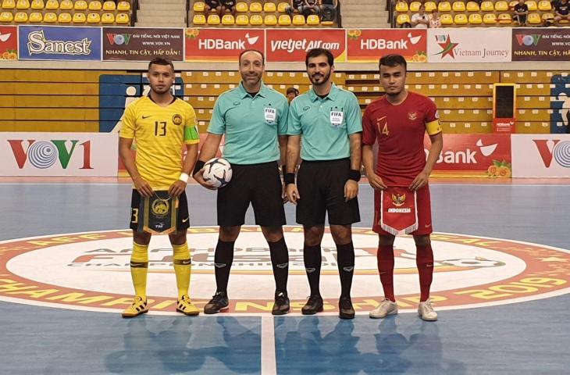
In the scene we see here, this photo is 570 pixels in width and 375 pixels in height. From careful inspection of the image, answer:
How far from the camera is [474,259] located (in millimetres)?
7809

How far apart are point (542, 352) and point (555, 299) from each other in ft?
5.12

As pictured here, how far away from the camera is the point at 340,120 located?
5574 millimetres

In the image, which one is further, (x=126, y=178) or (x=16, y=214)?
(x=126, y=178)

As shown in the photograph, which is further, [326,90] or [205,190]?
[205,190]

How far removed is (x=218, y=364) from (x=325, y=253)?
3889 millimetres

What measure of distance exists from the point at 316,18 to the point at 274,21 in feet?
4.60

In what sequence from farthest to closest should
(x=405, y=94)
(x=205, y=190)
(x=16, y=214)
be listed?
(x=205, y=190) → (x=16, y=214) → (x=405, y=94)

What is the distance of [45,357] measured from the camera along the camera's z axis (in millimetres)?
4477

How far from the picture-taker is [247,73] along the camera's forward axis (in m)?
5.66

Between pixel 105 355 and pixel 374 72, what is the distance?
19.5m

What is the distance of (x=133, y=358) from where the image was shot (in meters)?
4.47

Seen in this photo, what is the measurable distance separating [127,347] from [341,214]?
189cm

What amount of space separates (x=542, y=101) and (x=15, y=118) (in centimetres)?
1660

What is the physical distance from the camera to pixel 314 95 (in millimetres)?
5719

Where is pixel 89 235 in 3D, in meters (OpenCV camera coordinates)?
(-2.52, 0.62, 9.43)

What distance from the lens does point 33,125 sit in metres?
23.0

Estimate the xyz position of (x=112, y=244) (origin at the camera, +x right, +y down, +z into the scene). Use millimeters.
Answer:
(-2046, 682, 8688)

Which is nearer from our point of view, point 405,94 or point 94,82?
point 405,94

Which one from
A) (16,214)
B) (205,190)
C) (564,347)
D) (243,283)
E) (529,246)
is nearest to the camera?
(564,347)

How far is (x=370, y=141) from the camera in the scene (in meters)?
5.62

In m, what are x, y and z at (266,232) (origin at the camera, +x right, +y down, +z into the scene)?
(-0.15, 0.36, 5.84)

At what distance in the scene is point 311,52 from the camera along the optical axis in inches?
222
